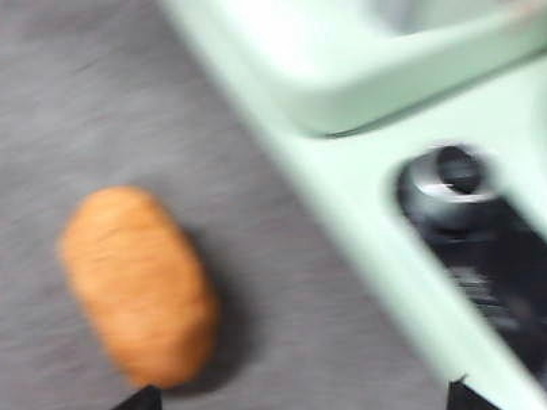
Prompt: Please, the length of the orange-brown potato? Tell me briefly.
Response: 3.7 inches or so.

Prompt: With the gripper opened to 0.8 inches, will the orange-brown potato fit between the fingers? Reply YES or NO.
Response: NO

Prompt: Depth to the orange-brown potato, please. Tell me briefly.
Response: About 9.8 inches from the camera.

